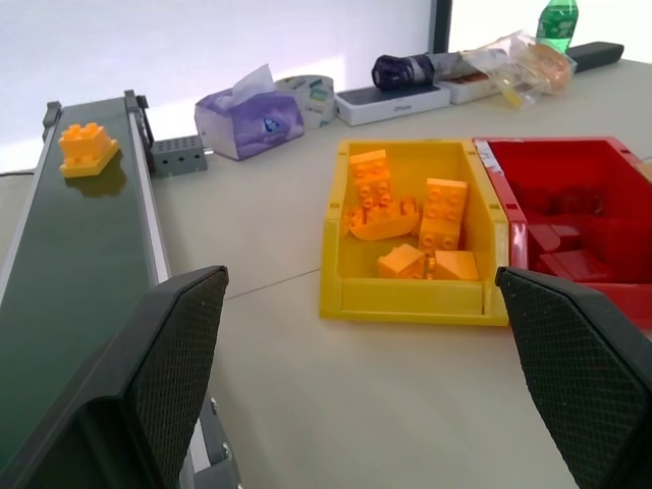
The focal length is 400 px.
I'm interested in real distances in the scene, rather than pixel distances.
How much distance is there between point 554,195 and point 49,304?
385 millimetres

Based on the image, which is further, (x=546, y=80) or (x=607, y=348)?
(x=546, y=80)

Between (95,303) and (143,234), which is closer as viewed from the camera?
(95,303)

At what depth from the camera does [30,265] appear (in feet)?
0.822

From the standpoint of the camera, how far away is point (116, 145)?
15.85 inches

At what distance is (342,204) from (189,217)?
0.696 feet

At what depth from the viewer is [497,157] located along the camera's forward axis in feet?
1.162

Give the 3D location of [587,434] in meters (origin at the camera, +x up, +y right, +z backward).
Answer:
(-0.033, 0.045, -0.068)

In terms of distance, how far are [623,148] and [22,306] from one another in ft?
1.450

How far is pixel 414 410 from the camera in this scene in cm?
23.0

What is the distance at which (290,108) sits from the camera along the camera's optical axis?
56.0cm

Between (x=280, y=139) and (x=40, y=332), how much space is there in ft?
1.346

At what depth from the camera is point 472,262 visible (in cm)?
28.5

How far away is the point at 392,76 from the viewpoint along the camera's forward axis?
24.83 inches

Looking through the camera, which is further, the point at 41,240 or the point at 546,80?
the point at 546,80

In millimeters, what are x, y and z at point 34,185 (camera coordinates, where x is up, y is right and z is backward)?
(52, -256, -350)

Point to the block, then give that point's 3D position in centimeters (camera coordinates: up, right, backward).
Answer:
(88,147), at (9.1, -21.9, -36.8)

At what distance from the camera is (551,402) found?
0.260 ft
